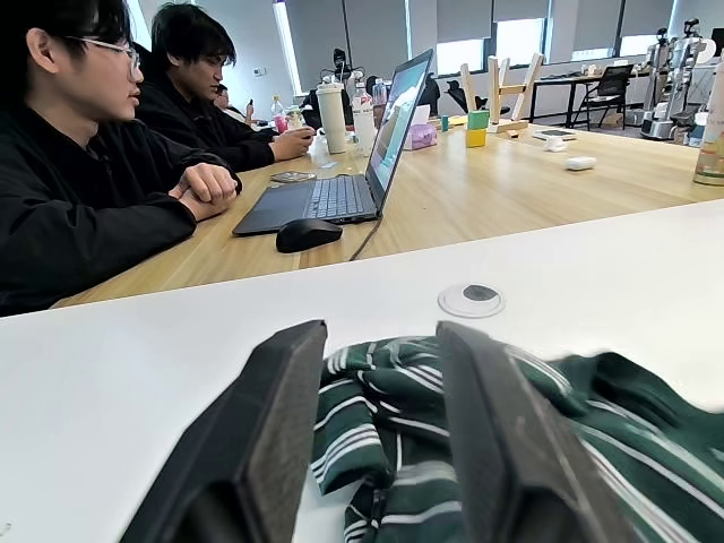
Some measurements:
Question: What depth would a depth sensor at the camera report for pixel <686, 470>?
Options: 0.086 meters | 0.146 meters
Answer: 0.146 meters

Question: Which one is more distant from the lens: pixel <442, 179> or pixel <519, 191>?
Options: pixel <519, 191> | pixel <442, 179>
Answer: pixel <442, 179>

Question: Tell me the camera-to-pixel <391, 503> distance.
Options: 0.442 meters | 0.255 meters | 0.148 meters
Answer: 0.148 meters

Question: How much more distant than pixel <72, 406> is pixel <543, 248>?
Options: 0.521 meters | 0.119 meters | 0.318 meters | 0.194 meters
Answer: 0.119 meters

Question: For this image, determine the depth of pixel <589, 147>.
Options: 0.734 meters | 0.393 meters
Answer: 0.734 meters

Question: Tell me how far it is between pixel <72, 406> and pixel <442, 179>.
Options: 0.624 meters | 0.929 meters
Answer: 0.624 meters

